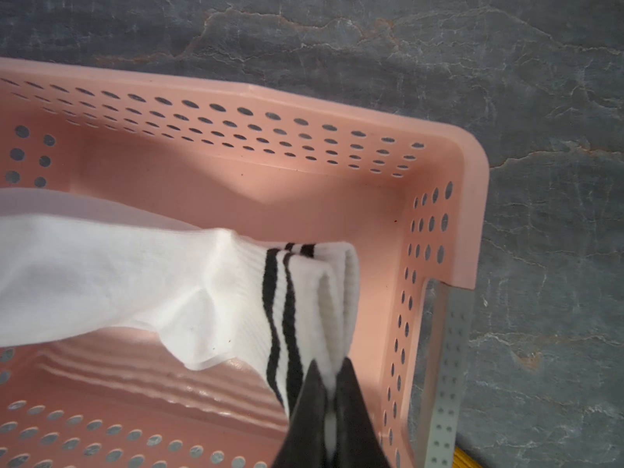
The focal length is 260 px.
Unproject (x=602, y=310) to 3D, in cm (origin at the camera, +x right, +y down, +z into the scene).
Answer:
(20.7, 5.1, 17.7)

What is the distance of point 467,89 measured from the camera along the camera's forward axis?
19.0 cm

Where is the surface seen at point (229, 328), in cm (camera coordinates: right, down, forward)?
(-5.7, 6.1, 18.9)

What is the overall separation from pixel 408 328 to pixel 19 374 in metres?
0.283

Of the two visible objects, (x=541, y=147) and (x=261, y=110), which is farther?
(x=541, y=147)

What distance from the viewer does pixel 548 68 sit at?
18.4cm

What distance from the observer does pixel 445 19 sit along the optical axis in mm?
193

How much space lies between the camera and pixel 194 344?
0.626ft

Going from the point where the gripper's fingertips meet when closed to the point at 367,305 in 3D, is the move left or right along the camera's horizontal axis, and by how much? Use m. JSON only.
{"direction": "right", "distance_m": 0.035}

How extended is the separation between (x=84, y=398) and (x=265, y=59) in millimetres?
279

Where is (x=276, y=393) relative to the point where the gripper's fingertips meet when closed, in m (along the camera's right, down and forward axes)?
(-0.021, 0.015, 0.019)

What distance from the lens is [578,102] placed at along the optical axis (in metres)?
0.181

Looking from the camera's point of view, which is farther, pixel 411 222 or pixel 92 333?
pixel 92 333

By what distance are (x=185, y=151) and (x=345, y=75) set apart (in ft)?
0.445

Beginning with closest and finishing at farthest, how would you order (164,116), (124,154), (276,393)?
(276,393) → (164,116) → (124,154)

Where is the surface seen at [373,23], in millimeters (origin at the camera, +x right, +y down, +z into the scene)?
(48, -153, 198)

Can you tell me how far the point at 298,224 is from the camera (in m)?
0.197

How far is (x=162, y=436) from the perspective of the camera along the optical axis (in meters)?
0.194

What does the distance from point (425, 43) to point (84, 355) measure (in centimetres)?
34.9

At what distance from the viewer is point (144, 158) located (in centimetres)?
21.2

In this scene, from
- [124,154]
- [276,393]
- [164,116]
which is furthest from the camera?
[124,154]

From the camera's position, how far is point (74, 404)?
8.07 inches

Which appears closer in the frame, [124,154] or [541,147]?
[541,147]

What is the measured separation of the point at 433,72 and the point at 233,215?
183mm

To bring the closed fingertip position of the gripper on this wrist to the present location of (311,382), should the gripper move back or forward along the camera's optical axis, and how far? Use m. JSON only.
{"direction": "back", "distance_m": 0.019}

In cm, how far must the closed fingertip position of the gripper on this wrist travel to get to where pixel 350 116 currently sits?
10.2

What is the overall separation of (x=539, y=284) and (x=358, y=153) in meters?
0.161
